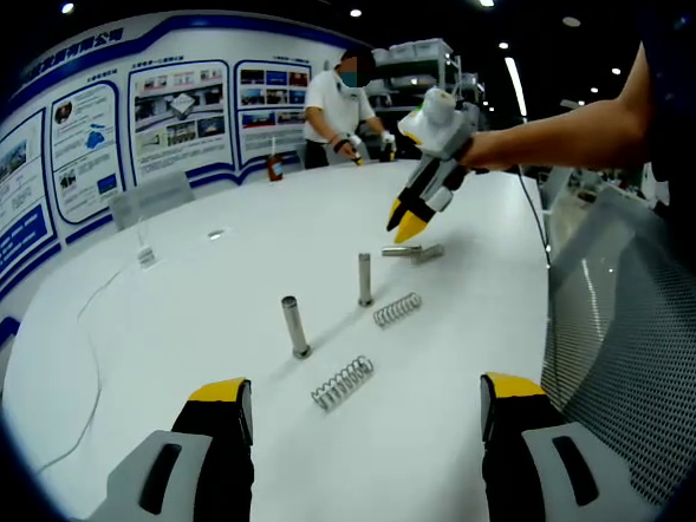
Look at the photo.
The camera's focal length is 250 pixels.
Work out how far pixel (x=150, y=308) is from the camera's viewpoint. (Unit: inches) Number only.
10.4
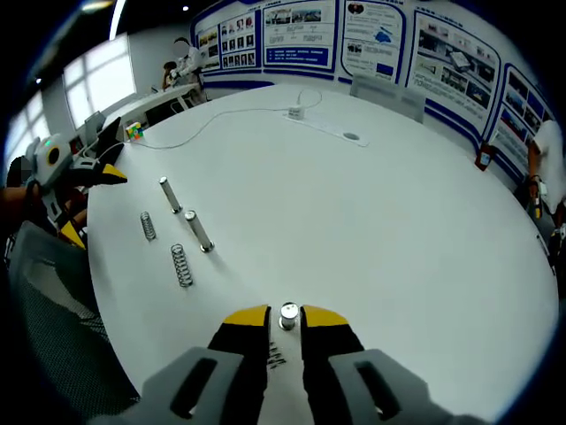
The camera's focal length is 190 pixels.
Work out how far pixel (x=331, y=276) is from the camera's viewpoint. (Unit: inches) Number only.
7.2
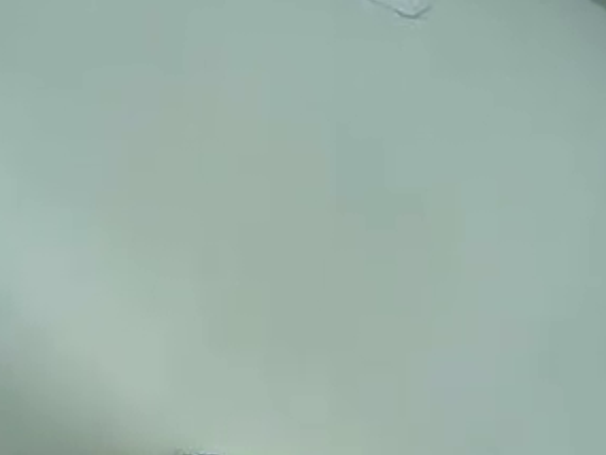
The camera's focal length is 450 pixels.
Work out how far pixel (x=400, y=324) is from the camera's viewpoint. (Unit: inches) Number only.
6.4
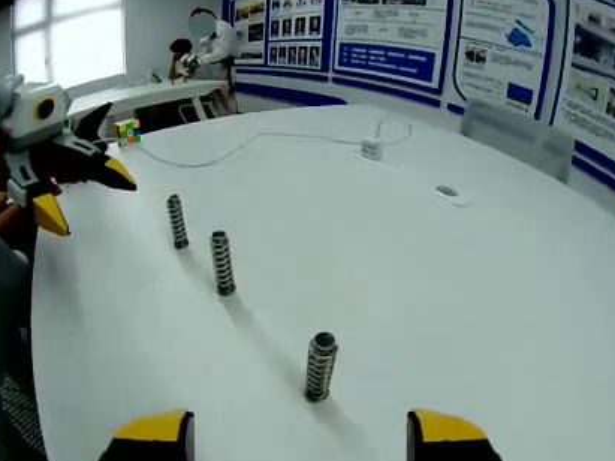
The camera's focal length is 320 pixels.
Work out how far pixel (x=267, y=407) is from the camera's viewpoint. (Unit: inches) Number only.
6.9
